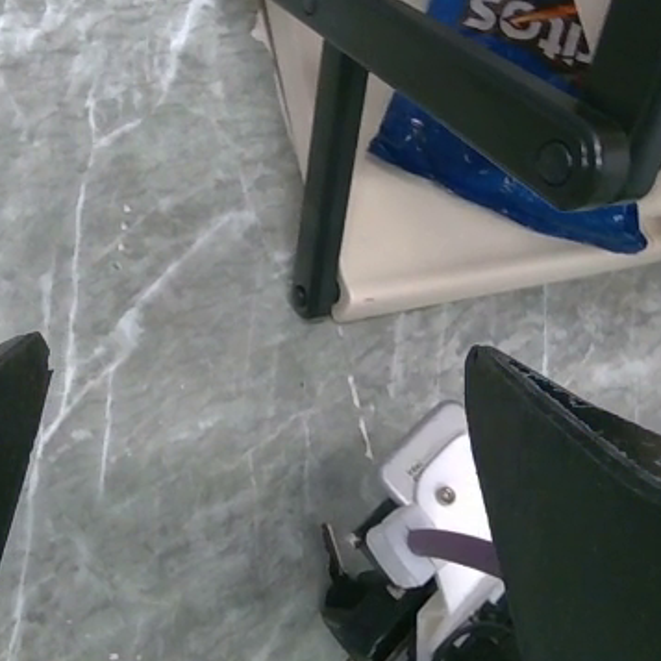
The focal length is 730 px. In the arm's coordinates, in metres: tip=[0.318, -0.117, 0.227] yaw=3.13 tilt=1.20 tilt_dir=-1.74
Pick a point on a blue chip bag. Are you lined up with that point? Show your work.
Blue chip bag: at (517, 8)
Spot straight below the gripper: (97, 427)
Offset right in the picture ~ 0.201 m
Offset up in the picture ~ 0.236 m
Picture right, in the arm's axes = (cos(yaw), sin(yaw)) = (cos(3.13), sin(3.13)) = (-1.000, 0.012)
Picture up, in the arm's axes = (-sin(yaw), cos(yaw)) = (-0.012, -1.000)
Move = offset right * picture right + offset up * picture up = 0.201 * (-1.000, 0.012) + 0.236 * (-0.012, -1.000) = (-0.204, -0.234) m
New position = tip + move = (0.318, -0.117) + (-0.204, -0.234) = (0.114, -0.351) m
Distance to move = sqrt((-0.204)**2 + (-0.234)**2) = 0.310 m
Lined up (within 0.02 m)? 0.310 >= 0.02, so no
